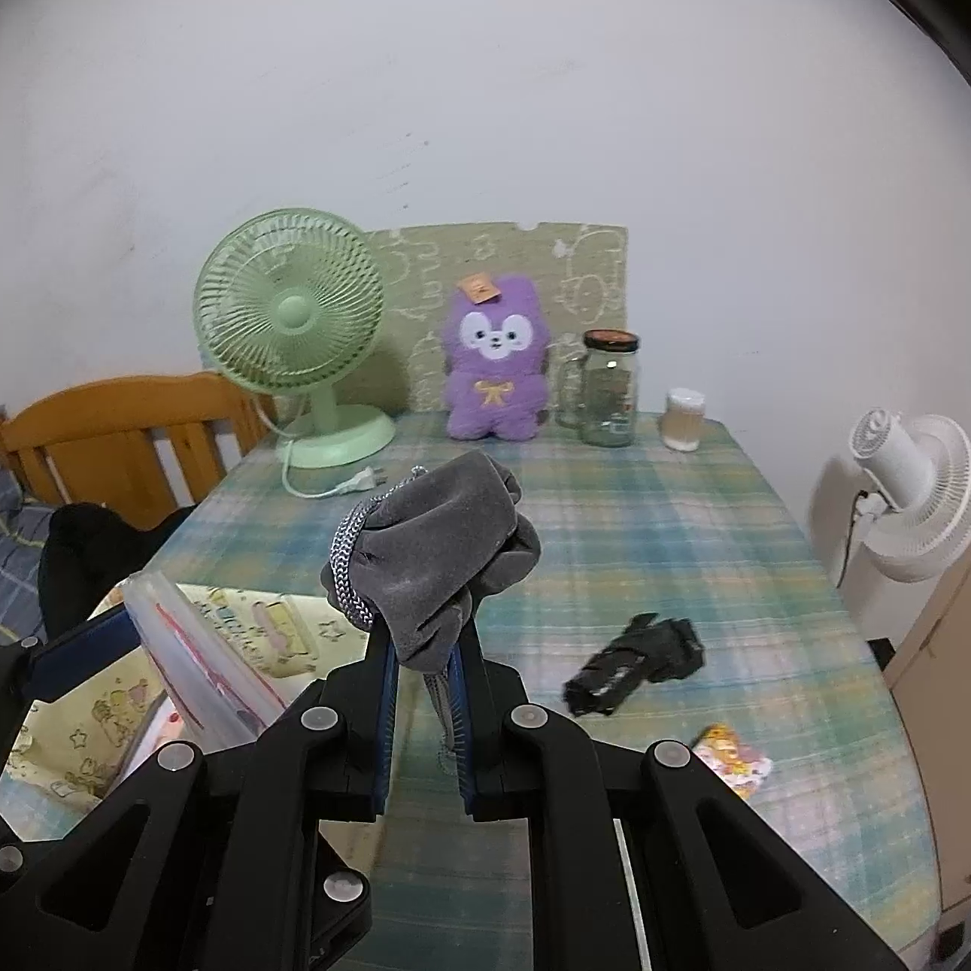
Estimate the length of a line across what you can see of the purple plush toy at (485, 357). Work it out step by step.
True size ≈ 12.3 cm
Endpoints: (448, 357), (543, 357)
Size in pixels = 543 - 448 = 95 px
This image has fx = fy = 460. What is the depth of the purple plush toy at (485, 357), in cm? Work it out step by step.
Distance from the camera = focal length · true size / size in pixels = 460 · 12.3 / 95 = 59.6 cm
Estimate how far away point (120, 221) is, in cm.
56.9
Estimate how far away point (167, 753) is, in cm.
6.4
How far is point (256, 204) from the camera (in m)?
0.550
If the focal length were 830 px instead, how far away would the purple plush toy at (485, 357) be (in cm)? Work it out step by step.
Distance from the camera = focal length · true size / size in pixels = 830 · 12.3 / 95 = 107.5 cm
